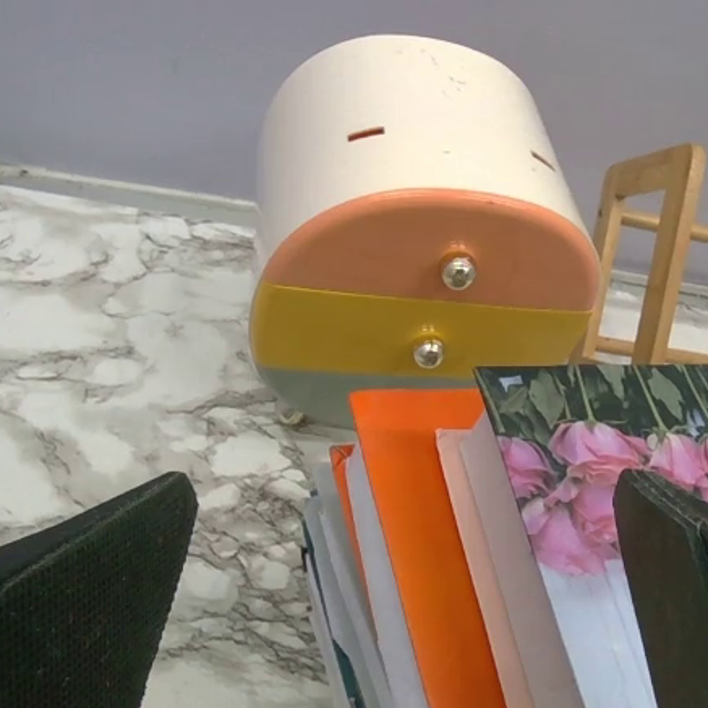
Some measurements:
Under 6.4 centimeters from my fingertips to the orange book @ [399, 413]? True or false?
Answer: False
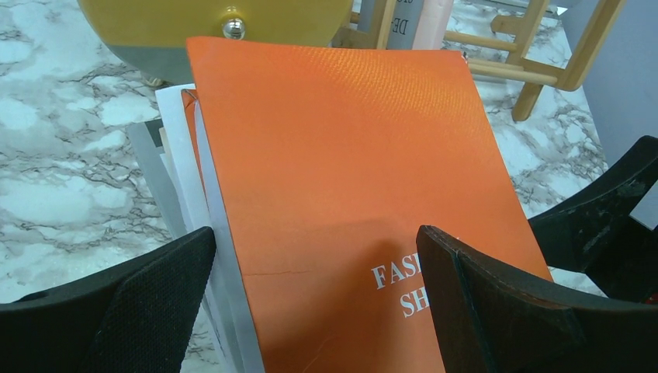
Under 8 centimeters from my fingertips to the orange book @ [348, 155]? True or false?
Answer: True
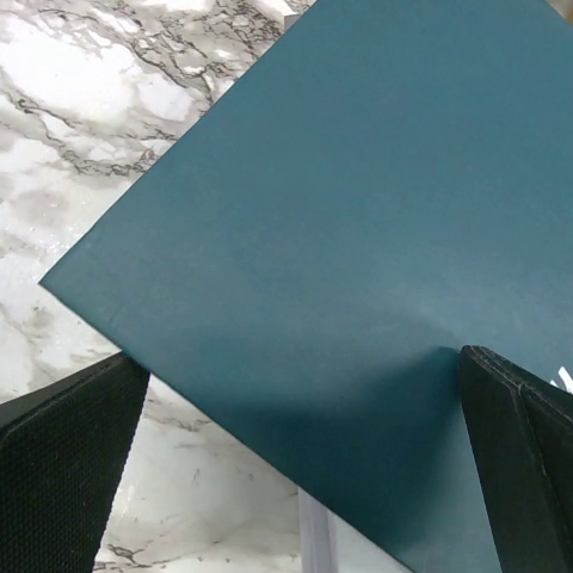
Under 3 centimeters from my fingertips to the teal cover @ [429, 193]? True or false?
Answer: False
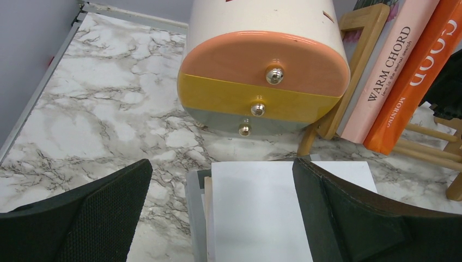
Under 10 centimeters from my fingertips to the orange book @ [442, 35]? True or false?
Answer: False
